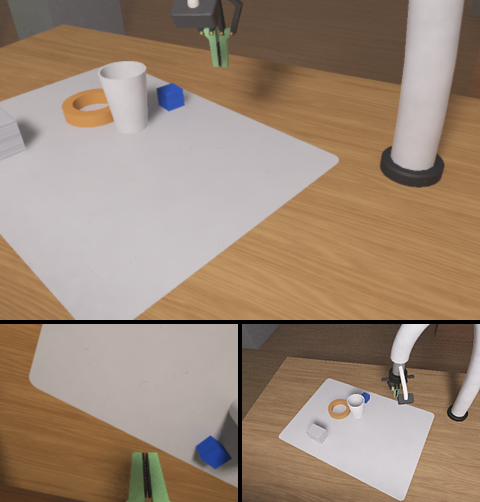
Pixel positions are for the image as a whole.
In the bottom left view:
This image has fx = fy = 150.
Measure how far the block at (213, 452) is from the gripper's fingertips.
About 183 mm
